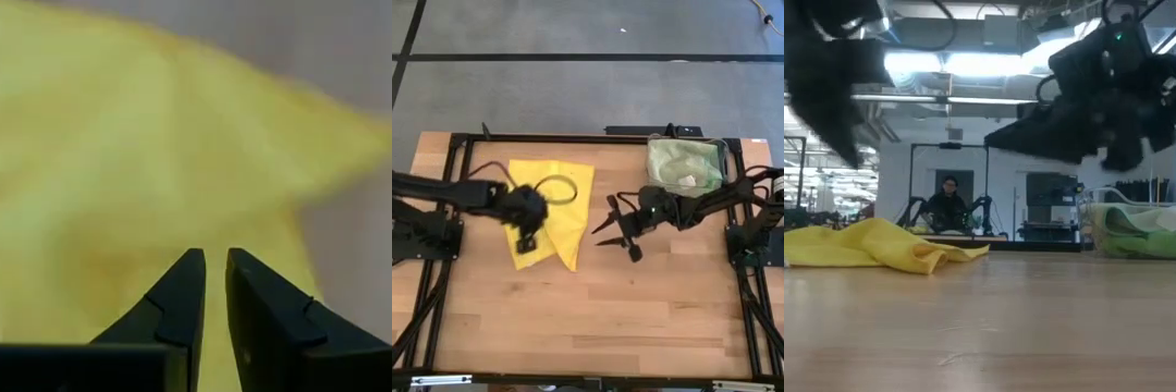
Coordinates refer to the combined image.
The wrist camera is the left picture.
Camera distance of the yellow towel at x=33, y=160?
21.3 cm.
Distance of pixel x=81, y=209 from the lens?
20.7 cm.
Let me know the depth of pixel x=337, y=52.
23.1 cm.
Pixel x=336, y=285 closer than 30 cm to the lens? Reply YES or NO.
YES.
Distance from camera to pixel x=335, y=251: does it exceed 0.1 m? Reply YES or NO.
YES.
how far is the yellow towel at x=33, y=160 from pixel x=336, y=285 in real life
17.6 cm.
